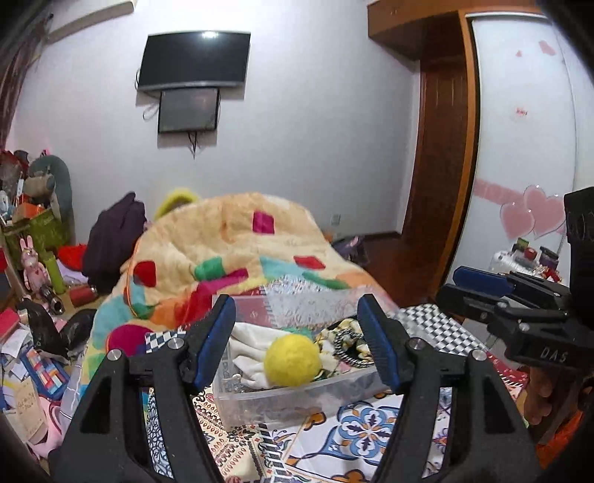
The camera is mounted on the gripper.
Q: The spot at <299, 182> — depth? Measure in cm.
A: approx. 175.5 cm
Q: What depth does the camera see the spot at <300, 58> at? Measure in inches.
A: approx. 52.2 in
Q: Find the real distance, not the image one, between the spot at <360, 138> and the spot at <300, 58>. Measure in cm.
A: approx. 85.9 cm
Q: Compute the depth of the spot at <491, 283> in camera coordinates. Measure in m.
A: approx. 0.141 m
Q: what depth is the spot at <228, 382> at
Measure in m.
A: approx. 0.176 m
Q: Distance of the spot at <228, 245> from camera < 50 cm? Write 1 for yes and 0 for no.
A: 0
